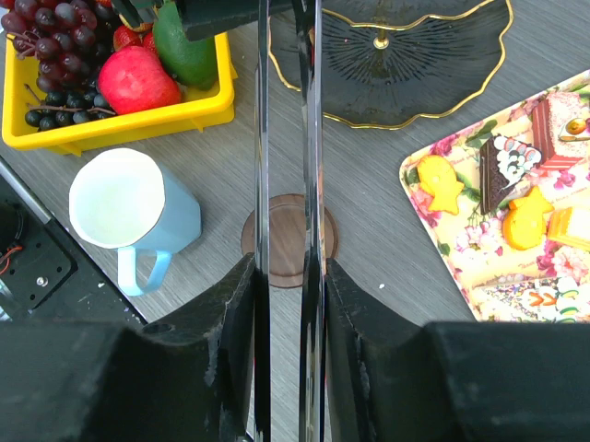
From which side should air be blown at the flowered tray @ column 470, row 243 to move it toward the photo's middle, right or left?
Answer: right
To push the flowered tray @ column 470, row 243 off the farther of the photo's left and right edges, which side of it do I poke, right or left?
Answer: right
